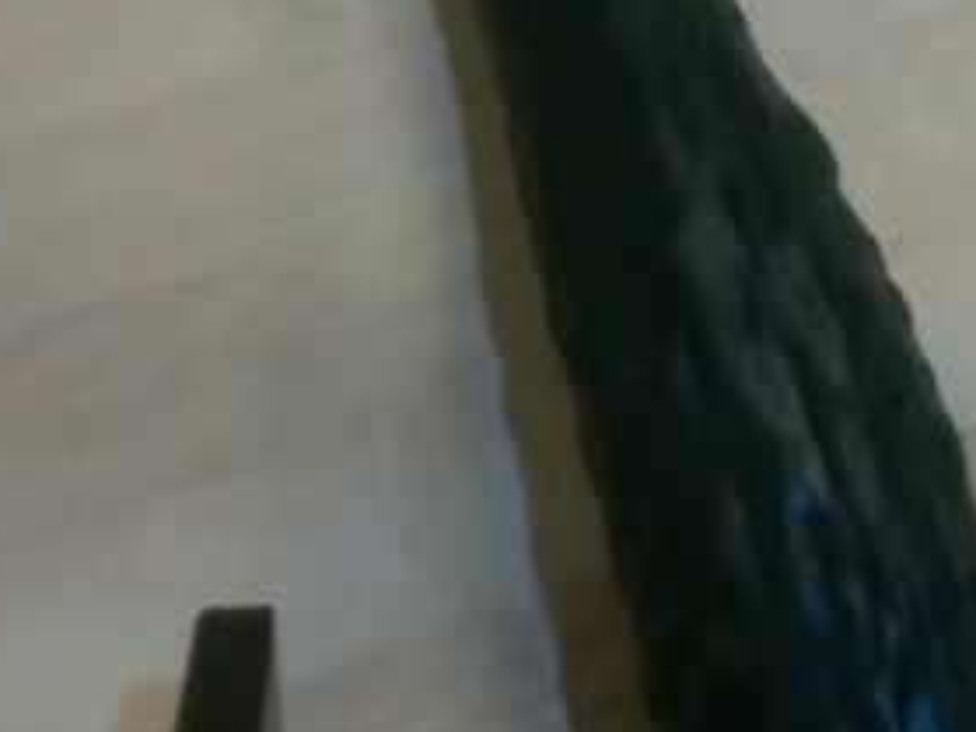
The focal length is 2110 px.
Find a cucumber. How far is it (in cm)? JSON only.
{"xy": [827, 632], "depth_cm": 19.5}
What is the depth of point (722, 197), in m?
0.213
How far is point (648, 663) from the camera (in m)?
0.211
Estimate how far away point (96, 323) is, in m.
0.242
